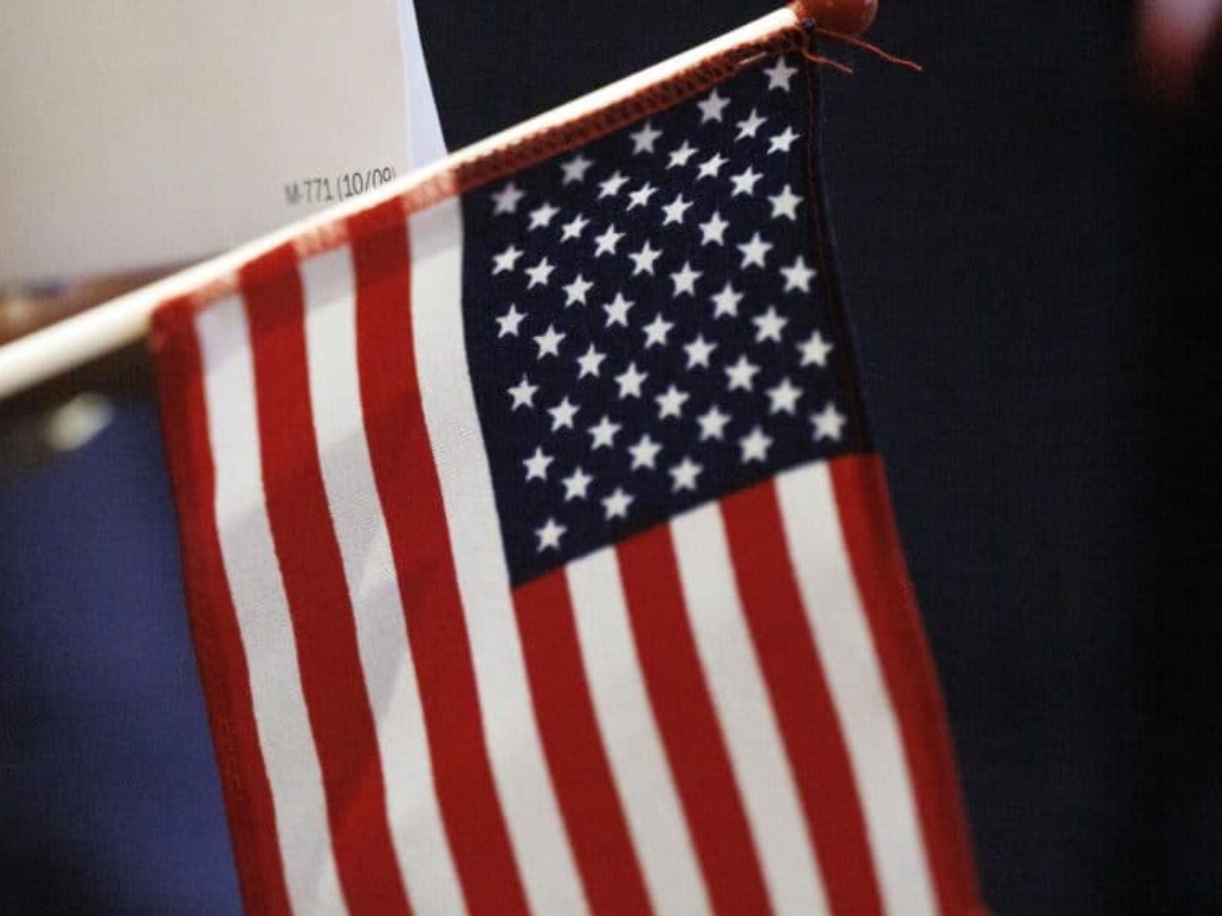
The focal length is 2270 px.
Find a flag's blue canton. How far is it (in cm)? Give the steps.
Pixel: (653, 321)
Edges: (526, 578), (774, 63)
Size in the image = √((774 − 526)² + (578 − 63)²) = 572 px
True size ≈ 7.0 cm
Depth = focal length × true size ÷ size in the image = 2270 × 7.0 ÷ 572 = 27.8 cm
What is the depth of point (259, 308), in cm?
26.0
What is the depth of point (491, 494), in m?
0.276
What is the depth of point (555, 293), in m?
0.275
